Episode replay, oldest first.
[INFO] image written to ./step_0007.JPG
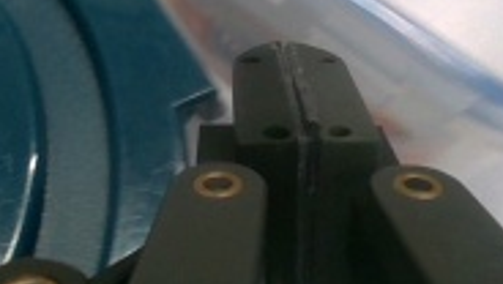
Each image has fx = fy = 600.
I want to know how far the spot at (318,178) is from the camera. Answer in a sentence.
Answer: The camera sees the spot at (318,178) at a depth of 8.5 centimetres.
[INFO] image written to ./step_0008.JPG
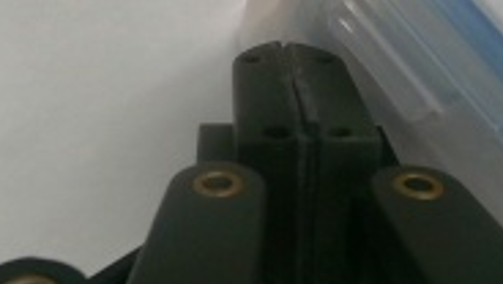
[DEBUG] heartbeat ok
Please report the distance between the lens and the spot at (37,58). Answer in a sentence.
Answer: The estimated depth of the spot at (37,58) from the camera is 12.7 centimetres.
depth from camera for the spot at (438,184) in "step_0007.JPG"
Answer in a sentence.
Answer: The spot at (438,184) in "step_0007.JPG" sits 7.7 centimetres from the camera.
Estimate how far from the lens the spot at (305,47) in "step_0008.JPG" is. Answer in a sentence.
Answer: The depth at the spot at (305,47) in "step_0008.JPG" is 12.0 centimetres.
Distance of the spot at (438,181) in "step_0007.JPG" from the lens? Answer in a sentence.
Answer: The spot at (438,181) in "step_0007.JPG" appears at a camera distance of 7.8 centimetres.
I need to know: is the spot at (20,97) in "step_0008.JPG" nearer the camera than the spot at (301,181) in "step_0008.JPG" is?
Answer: No
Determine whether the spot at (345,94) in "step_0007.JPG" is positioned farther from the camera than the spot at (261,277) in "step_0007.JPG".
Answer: Yes
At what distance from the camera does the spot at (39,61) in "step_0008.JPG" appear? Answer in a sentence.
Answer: The z-distance from the camera to the spot at (39,61) in "step_0008.JPG" is 12.7 centimetres.
